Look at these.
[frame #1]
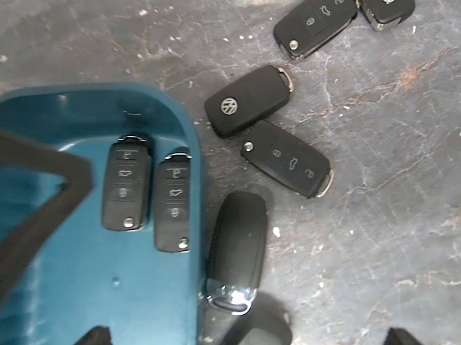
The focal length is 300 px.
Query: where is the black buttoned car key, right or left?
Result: right
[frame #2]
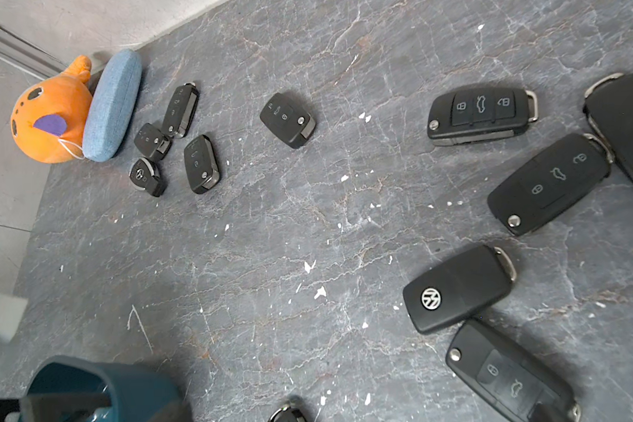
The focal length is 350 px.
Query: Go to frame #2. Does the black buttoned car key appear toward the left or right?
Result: right
